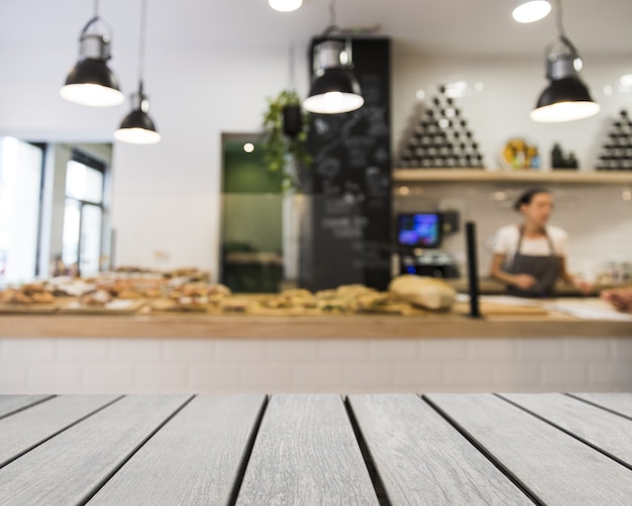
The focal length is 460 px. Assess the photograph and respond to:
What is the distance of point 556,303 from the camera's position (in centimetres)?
256

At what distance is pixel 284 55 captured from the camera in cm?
449

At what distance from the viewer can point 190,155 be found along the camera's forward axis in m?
4.46

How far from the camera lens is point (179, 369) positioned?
6.89 ft

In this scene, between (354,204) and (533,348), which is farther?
(354,204)

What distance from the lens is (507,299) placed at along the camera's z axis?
2582 millimetres

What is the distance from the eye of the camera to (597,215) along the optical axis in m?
4.63

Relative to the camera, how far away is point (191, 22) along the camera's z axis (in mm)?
3969

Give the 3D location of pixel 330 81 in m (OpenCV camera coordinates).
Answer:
(0.07, -0.79, 2.09)

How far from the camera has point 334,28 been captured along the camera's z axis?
7.49ft

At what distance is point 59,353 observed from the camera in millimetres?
2074

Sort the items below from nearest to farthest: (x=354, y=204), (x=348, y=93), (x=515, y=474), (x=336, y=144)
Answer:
(x=515, y=474) → (x=348, y=93) → (x=354, y=204) → (x=336, y=144)

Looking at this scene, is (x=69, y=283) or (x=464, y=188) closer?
(x=69, y=283)

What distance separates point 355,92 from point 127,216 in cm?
128

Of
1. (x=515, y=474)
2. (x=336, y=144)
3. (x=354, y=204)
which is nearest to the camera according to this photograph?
(x=515, y=474)

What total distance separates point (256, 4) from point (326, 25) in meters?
0.68

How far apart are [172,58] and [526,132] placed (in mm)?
3628

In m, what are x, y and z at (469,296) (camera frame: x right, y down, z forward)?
(0.75, 0.21, 2.21)

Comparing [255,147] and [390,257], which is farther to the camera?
[255,147]

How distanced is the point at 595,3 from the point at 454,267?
2722 millimetres

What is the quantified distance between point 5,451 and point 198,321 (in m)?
1.39

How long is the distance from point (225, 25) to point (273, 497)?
4221 mm

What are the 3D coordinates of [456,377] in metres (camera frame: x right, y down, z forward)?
(0.66, 0.58, 2.12)
